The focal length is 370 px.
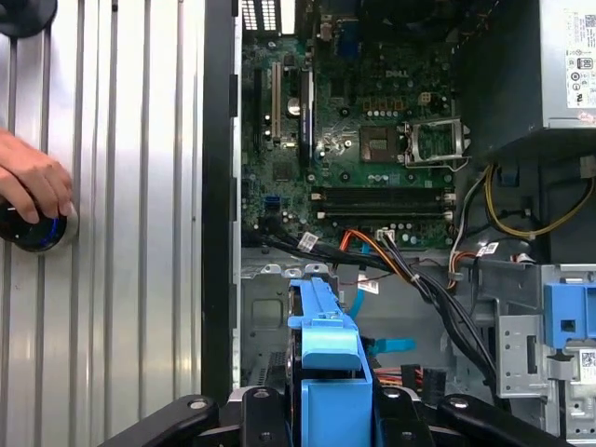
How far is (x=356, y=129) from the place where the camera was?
1.388 feet

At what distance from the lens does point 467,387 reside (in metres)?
0.407

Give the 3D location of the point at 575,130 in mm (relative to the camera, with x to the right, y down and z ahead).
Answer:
(219, -76, 287)

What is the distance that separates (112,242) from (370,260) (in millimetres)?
297

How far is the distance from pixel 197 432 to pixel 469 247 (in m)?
0.397

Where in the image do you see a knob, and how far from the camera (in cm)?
(33, 228), 38.0 cm

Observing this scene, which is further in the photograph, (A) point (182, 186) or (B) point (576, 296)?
(A) point (182, 186)

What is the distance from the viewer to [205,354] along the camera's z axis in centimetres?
25.5

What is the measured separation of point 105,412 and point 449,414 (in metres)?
0.438

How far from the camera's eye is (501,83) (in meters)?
0.340

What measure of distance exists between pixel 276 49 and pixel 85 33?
9.29 inches

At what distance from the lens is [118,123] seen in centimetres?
43.9

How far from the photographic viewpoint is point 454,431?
107 mm

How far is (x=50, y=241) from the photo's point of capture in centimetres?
40.5

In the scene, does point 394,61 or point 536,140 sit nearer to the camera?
point 536,140

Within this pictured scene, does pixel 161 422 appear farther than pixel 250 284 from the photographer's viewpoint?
No

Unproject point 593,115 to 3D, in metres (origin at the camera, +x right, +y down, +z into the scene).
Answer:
(0.230, -0.086, 0.283)

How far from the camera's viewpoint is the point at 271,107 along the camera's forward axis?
0.421m
